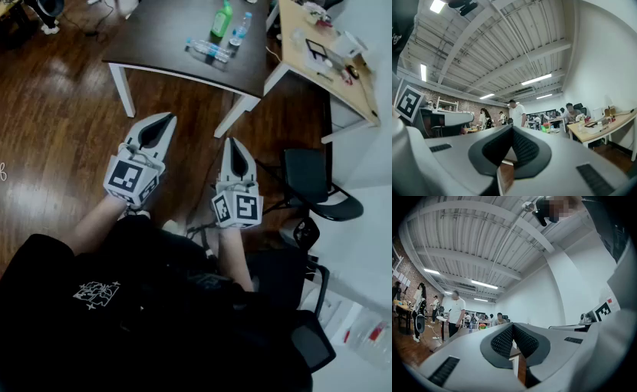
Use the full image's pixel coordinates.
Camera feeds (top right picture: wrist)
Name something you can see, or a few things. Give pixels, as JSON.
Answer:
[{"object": "table leg", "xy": [500, 181]}]

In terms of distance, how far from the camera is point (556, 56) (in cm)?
221.7

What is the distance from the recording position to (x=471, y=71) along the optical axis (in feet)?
8.47

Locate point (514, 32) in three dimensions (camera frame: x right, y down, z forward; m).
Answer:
(-0.006, -1.304, 1.032)

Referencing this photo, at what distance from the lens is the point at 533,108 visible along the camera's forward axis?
592.2 centimetres

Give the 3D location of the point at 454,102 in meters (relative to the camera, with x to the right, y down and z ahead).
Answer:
(-3.591, 0.338, 3.400)

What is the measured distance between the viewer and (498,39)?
1.49 meters

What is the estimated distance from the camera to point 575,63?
177.0 centimetres

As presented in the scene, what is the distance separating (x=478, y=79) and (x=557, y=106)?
576.6 cm

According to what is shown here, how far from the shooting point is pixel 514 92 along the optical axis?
524.2 cm

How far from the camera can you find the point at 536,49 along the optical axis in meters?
1.84

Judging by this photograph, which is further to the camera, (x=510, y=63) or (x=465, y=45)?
(x=510, y=63)

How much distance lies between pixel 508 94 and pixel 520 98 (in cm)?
127.4

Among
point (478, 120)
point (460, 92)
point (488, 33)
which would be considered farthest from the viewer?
point (478, 120)

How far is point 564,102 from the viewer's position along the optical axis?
474.0cm

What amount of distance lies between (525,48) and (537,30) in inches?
26.01

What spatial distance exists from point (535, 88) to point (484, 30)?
476.8cm

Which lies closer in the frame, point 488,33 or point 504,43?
point 488,33
